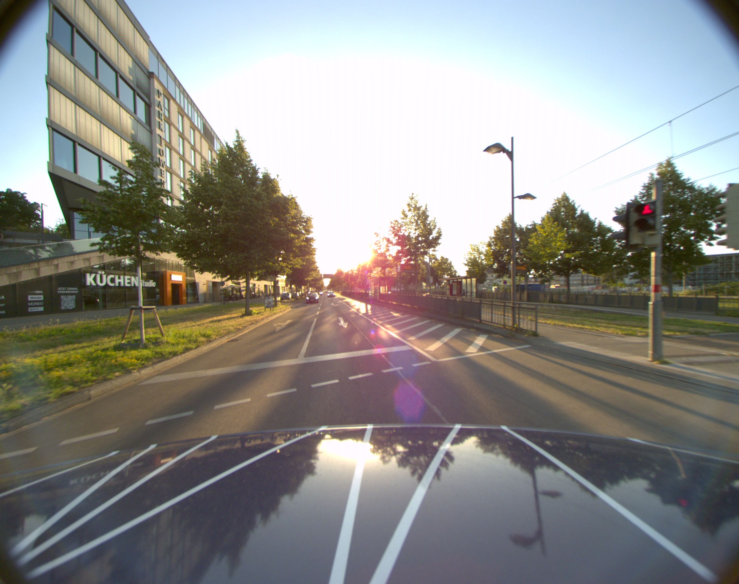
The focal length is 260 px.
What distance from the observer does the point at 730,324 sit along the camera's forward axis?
422 inches

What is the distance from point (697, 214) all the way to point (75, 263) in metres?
48.6

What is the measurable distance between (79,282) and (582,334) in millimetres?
31525

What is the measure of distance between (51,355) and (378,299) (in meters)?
26.1

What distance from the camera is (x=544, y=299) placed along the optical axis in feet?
73.7

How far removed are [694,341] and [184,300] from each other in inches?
1640

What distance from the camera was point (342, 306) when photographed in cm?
2739

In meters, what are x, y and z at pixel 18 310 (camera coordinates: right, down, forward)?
(-21.83, 0.98, 16.06)

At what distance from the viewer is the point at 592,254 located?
28.3 m

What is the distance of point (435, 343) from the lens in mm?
8047

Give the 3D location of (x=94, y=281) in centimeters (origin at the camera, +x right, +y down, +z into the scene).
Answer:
(-2245, -106, 2109)

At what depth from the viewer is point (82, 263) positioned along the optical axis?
20050mm

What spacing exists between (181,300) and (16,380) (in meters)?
32.4

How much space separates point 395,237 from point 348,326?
9.15m

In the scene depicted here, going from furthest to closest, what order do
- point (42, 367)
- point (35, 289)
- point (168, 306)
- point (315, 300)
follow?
point (315, 300) > point (168, 306) > point (35, 289) > point (42, 367)

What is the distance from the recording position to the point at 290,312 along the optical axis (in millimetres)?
23564

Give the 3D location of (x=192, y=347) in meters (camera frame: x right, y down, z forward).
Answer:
(-5.45, 1.59, 7.93)

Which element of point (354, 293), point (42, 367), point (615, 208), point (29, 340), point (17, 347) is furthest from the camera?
point (354, 293)

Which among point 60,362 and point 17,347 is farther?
point 17,347

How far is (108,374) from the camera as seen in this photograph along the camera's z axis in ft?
17.4

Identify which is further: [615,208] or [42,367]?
[615,208]

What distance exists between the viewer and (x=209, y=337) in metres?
9.22

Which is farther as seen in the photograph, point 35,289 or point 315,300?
point 315,300
